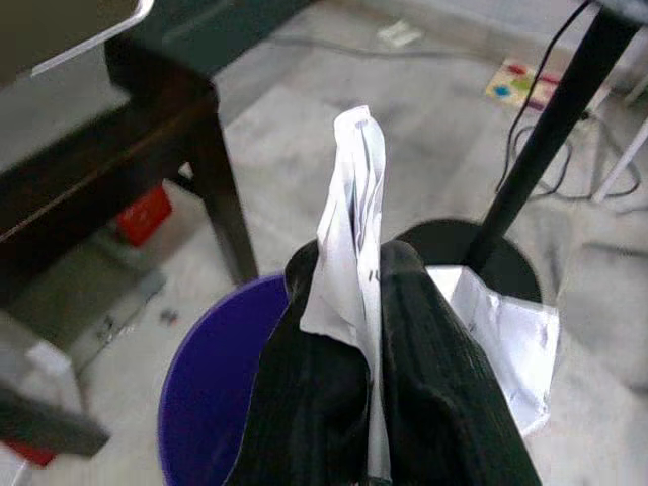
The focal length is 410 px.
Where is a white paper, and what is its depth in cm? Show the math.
Pixel: (342, 306)
Edges: (309, 293), (378, 292)
Size in pixels = √((378 − 309)² + (293 − 292)²) = 69 px
True size ≈ 1.2 cm
Depth = focal length × true size ÷ size in pixels = 410 × 1.2 ÷ 69 = 7.1 cm
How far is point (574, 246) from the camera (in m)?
0.85
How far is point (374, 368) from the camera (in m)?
0.06
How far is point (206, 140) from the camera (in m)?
0.46
